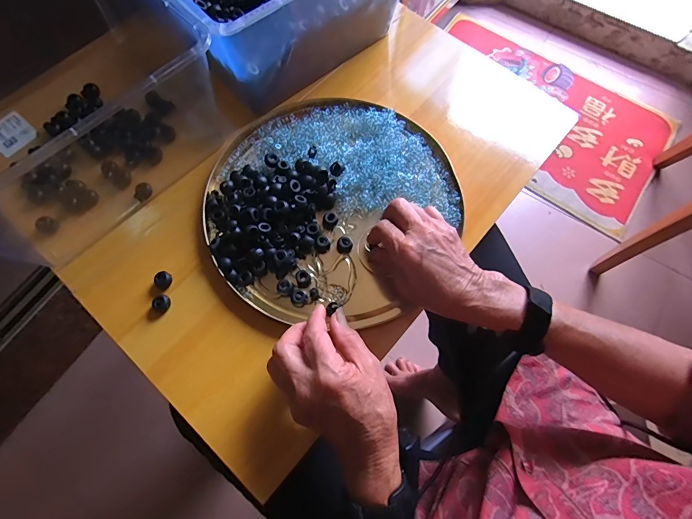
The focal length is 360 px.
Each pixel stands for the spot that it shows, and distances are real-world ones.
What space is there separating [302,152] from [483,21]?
124.6cm

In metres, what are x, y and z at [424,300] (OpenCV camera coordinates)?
(0.076, 0.039, 0.348)

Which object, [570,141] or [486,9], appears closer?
[570,141]

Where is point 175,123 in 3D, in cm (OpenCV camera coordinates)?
(-21.8, -17.4, 45.9)

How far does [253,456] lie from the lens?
1.125 ft

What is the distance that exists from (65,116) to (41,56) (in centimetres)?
17.2

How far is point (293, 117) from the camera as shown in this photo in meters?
0.47

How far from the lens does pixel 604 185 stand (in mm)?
1043

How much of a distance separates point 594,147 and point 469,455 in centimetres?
108.1

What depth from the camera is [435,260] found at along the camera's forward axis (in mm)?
327

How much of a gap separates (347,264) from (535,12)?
1.40 m

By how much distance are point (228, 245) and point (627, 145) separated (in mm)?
1252

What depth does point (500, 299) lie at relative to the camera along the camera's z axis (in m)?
0.32

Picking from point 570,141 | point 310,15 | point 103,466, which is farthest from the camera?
point 570,141

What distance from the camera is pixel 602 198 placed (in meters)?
1.03

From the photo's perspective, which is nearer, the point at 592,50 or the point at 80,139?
the point at 80,139

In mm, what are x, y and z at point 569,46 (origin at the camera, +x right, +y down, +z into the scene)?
(759, -725, 1219)

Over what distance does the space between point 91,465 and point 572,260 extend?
1.38 metres

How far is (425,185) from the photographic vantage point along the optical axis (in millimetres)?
431

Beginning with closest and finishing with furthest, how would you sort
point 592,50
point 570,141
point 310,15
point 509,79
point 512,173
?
point 310,15, point 512,173, point 509,79, point 570,141, point 592,50

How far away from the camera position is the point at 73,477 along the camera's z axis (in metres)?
0.90

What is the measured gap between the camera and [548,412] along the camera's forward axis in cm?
40.8

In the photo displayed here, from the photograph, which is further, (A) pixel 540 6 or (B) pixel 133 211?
(A) pixel 540 6
